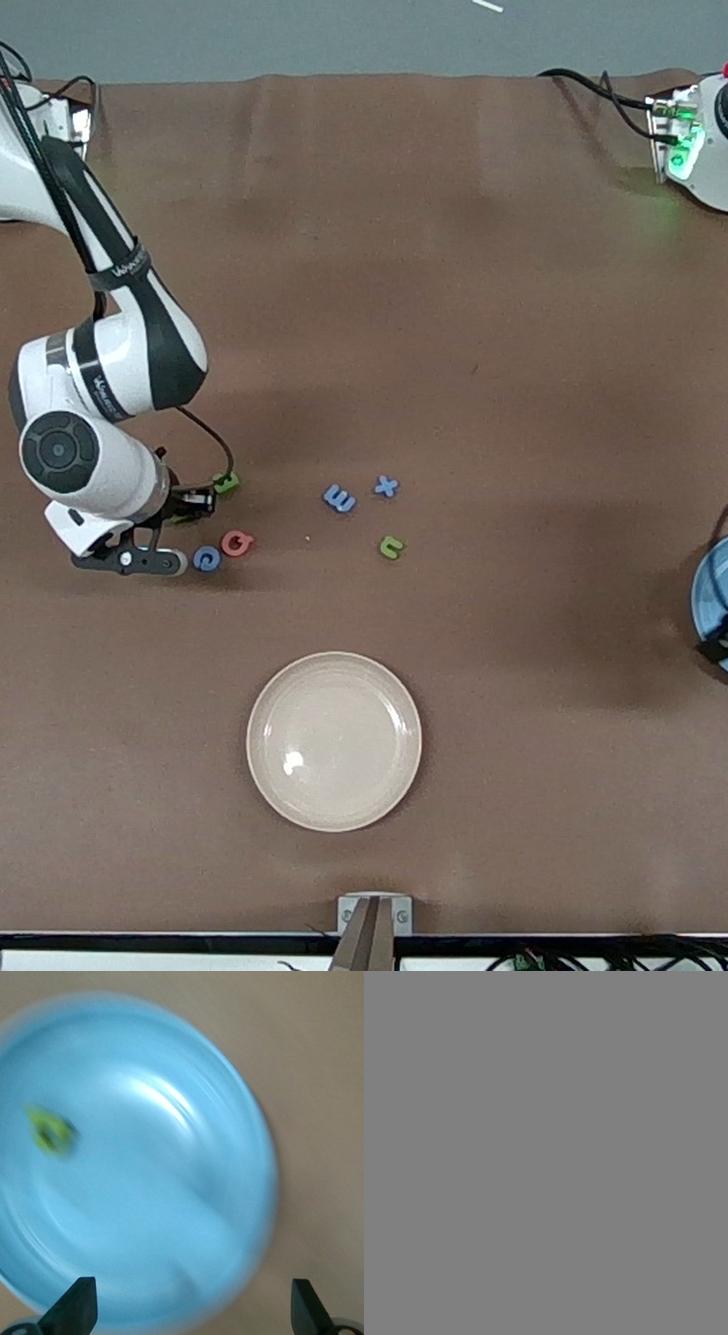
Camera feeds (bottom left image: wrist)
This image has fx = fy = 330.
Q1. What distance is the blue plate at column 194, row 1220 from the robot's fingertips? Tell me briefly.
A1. 54 millimetres, roughly.

